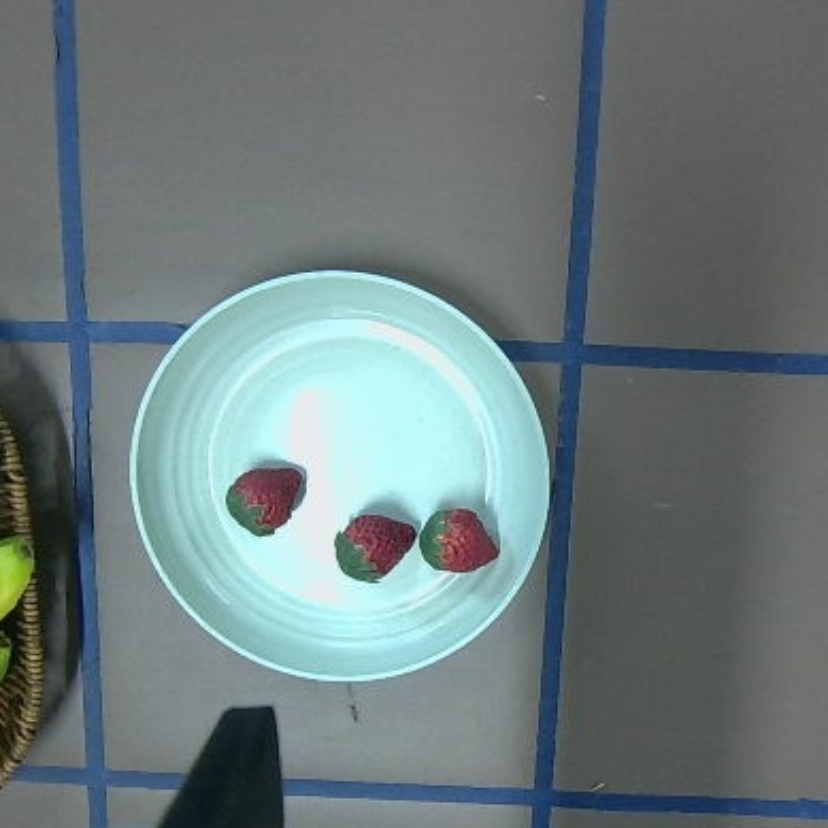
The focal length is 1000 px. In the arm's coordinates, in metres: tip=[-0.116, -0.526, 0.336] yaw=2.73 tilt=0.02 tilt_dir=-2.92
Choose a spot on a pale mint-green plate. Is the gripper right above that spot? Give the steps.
Pale mint-green plate: pixel (348, 377)
Where the gripper would land: (535, 438)
Gap right in the picture ≈ -0.090 m
Gap up in the picture ≈ 0.028 m
Picture right, in the arm's axes = (cos(yaw), sin(yaw)) = (cos(2.73), sin(2.73)) = (-0.916, 0.400)
Picture up, in the arm's axes = (-sin(yaw), cos(yaw)) = (-0.400, -0.916)
Move = gap right × picture right + gap up × picture up = -0.090 × (-0.916, 0.400) + 0.028 × (-0.400, -0.916) = (0.071, -0.062) m
Target = tip + move = (-0.116, -0.526) + (0.071, -0.062) = (-0.045, -0.588) m
Length of the move = √(0.071² + (-0.062)²) = 0.094 m
Lined up (within 0.02 m)? 0.094 ≥ 0.02, so no
